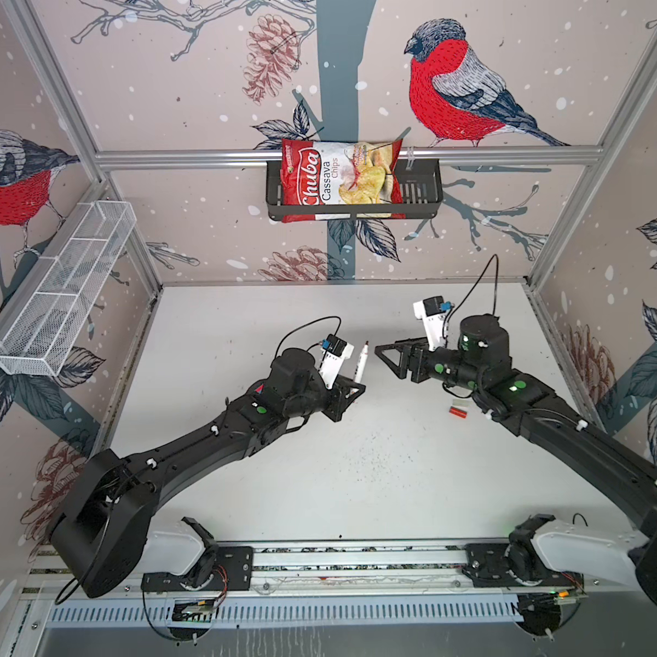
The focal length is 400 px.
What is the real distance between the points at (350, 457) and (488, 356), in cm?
43.6
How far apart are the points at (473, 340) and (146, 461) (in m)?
0.470
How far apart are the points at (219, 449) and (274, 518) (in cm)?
36.8
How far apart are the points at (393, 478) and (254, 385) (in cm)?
40.6
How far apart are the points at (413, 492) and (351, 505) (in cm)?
13.5
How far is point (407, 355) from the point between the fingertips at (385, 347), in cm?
9.6
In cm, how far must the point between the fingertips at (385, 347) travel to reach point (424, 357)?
10.7
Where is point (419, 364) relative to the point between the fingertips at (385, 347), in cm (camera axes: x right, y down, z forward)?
4.1, 2.0, -10.3
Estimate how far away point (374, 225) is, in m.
1.140
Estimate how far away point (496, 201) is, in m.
1.074
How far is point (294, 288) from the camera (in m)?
1.265
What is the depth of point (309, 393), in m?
0.693
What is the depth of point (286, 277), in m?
1.268
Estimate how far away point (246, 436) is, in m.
0.573
